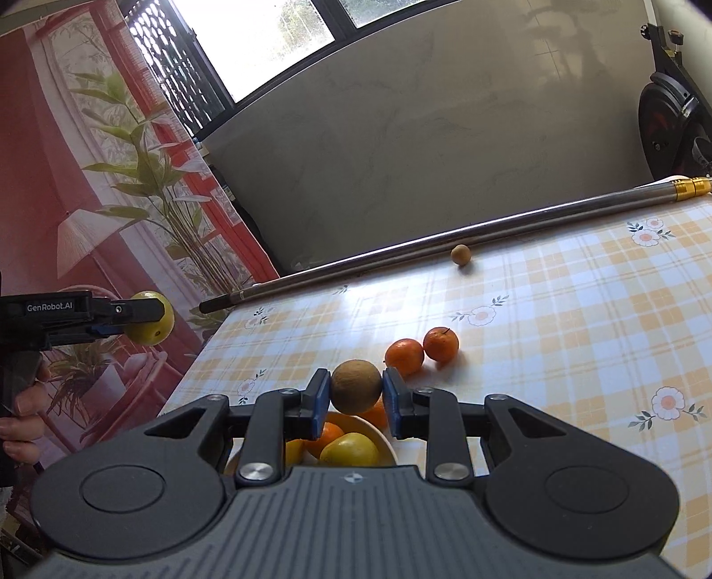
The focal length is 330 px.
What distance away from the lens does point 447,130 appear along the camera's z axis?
3.997ft

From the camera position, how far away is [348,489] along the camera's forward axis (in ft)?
0.169

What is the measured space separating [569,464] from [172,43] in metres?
2.307

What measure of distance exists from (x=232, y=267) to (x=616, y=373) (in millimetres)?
1048

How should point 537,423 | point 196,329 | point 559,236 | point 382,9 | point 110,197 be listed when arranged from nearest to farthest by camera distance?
1. point 537,423
2. point 559,236
3. point 110,197
4. point 196,329
5. point 382,9

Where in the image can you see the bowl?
(388, 438)

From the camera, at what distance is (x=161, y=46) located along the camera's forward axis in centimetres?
136.6

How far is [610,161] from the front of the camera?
102.2 cm

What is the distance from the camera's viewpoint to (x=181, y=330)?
0.888m

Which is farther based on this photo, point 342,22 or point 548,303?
point 342,22

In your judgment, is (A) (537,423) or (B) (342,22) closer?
(A) (537,423)

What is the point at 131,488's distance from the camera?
4.3 cm

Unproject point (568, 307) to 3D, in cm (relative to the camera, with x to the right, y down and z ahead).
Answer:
(21.5, 1.3, 28.1)

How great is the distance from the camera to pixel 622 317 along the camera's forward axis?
0.767 ft

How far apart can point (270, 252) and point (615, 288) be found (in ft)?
5.996

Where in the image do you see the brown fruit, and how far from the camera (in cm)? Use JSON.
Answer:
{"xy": [356, 386], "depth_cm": 12.4}

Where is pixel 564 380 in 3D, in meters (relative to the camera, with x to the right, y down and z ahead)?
(0.174, 0.071, 0.228)

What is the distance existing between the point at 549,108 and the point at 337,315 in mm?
1238

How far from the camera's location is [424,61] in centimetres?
105.7
